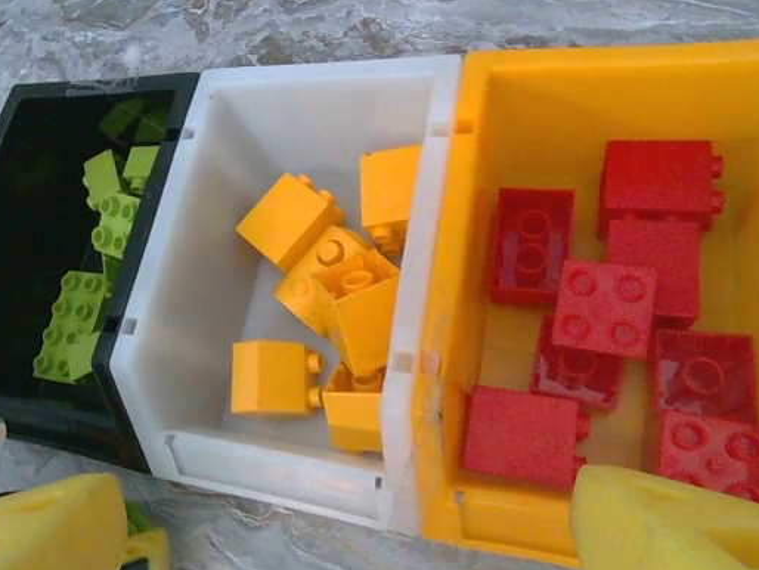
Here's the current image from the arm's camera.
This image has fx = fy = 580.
Which would leave more of the scene visible when the robot holds it up to its camera, the white plastic bin @ (259, 123) or the small red plastic brick @ (607, 300)? Answer: The small red plastic brick
After setting the jaws for the small red plastic brick @ (607, 300) and then reaching for the white plastic bin @ (259, 123), is the jaw gap too wide or too narrow? Answer: Too narrow
